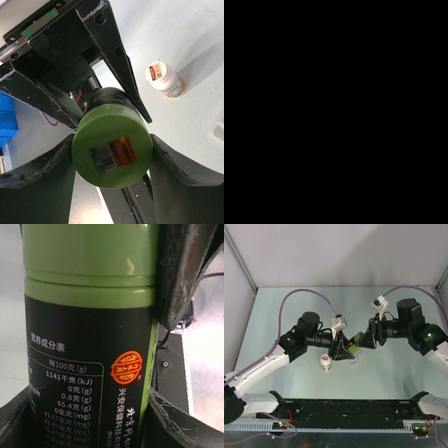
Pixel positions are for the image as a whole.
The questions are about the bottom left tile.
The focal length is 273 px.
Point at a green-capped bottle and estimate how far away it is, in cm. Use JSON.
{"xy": [89, 360], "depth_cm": 8.4}
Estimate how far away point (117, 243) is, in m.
0.072
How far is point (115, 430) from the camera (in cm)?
9.7
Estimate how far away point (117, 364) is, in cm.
8.6
